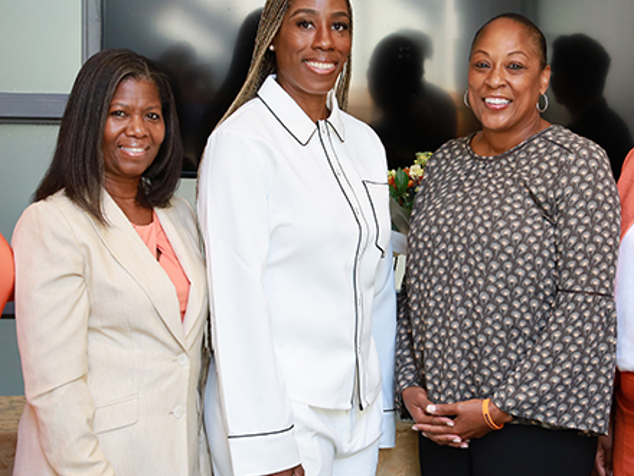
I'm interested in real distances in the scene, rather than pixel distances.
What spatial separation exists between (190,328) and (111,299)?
17cm

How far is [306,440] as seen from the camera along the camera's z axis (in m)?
1.63

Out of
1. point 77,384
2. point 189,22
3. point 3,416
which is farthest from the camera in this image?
point 189,22

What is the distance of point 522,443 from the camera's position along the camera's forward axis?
1618 millimetres

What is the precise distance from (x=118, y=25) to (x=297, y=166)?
139 cm

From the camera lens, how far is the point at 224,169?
5.26 ft

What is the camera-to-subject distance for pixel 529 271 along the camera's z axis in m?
1.64

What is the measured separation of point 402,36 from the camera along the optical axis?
282cm

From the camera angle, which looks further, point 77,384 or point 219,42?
point 219,42

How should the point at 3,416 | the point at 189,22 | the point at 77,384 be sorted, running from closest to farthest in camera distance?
the point at 77,384 < the point at 3,416 < the point at 189,22

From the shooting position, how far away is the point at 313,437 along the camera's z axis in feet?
5.36

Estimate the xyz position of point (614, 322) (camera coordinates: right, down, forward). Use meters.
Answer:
(0.61, 0.17, 1.63)

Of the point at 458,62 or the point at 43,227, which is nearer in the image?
the point at 43,227

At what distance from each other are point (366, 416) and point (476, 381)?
0.84ft

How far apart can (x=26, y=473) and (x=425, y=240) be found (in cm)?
91

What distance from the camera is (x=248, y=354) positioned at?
1.55 m

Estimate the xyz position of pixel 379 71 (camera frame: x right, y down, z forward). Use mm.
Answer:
(216, -563, 2822)

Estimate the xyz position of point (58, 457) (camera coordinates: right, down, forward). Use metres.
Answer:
(-0.45, 0.39, 1.49)

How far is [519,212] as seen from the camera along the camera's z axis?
5.50 feet

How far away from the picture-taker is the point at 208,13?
9.22 feet

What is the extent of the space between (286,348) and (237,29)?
151 cm

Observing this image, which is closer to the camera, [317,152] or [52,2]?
[317,152]

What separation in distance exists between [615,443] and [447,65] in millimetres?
1475
